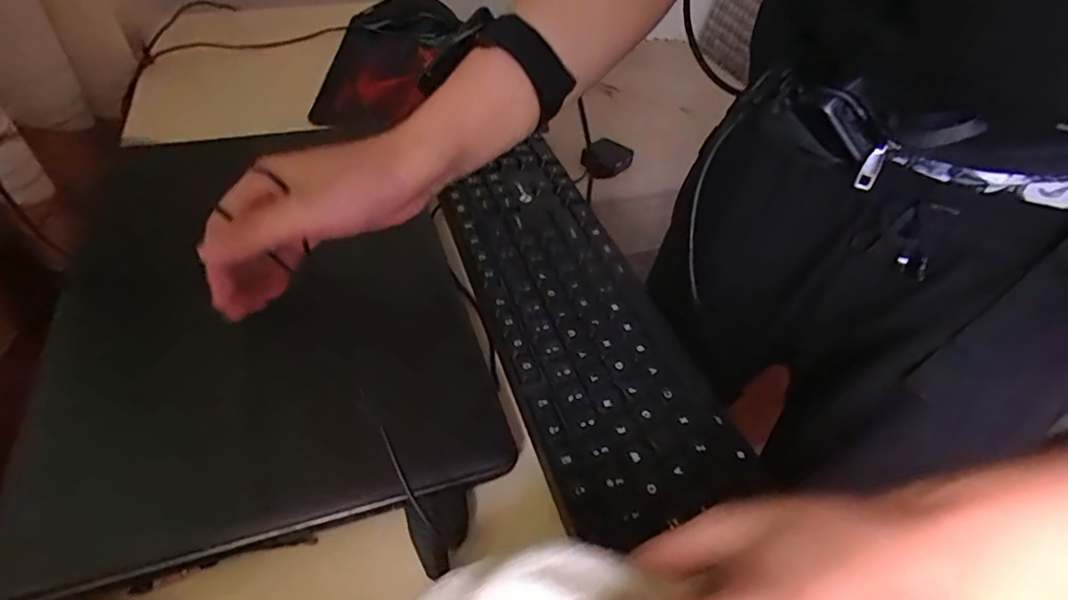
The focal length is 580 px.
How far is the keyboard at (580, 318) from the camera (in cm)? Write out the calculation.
Edges: (471, 176), (680, 524)
Real span ≈ 28.4 cm
Apparent span = √((680 − 471)² + (524 − 176)²) = 406 px
Distance = focal length × real span / apparent span = 580 × 28.4 / 406 = 40.6 cm
